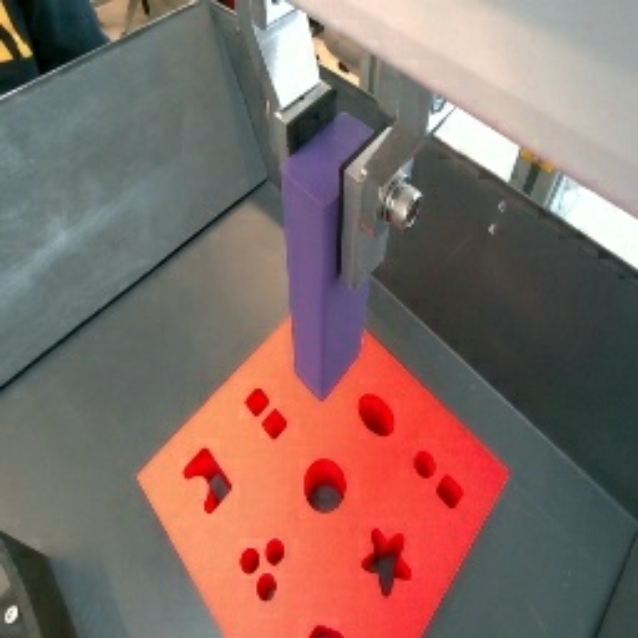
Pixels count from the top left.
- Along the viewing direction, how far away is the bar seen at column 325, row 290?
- It's about 14.7 centimetres away.
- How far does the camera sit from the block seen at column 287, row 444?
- I'd say 34.8 centimetres.
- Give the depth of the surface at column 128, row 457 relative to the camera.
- Approximately 39.8 centimetres.
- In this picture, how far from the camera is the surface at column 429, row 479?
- Looks like 32.9 centimetres.
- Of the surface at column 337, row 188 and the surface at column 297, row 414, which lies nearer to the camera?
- Pretty sure it's the surface at column 337, row 188.
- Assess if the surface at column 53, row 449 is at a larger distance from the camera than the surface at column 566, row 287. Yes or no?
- yes
